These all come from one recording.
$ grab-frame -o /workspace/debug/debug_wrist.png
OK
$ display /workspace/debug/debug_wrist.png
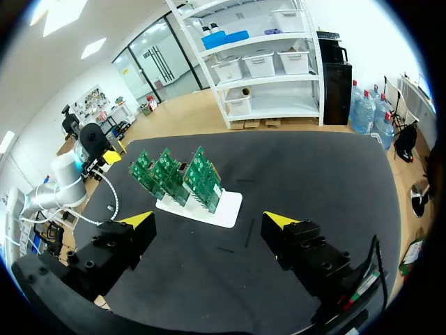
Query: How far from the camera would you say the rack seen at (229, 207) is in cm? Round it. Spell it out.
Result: Thirty centimetres.
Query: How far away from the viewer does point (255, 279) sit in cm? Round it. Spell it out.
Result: Eighteen centimetres.
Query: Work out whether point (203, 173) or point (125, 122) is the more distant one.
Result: Point (125, 122).
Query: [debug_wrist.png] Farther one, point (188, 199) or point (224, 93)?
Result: Point (224, 93).
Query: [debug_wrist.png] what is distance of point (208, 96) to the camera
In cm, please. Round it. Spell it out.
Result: Two hundred eighty-eight centimetres.
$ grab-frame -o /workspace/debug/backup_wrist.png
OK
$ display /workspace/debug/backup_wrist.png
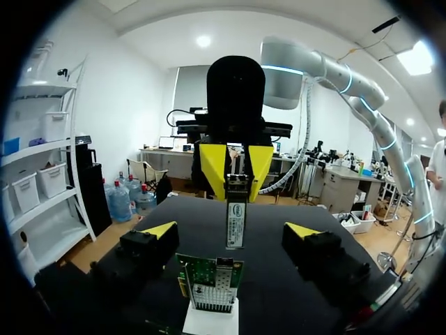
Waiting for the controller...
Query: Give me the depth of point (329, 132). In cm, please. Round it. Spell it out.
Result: Two hundred fifty-four centimetres.
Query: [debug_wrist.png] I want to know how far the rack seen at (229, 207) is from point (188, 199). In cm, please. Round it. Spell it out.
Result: Eleven centimetres.
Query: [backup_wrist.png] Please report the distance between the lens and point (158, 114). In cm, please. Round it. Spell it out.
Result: Two hundred seventy-seven centimetres.
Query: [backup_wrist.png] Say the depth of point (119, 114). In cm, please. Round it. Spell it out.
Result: One hundred sixty-five centimetres.
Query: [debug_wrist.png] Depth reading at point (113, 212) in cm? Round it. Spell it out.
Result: Forty-three centimetres.
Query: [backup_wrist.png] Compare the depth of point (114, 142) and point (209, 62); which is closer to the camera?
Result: Point (114, 142).
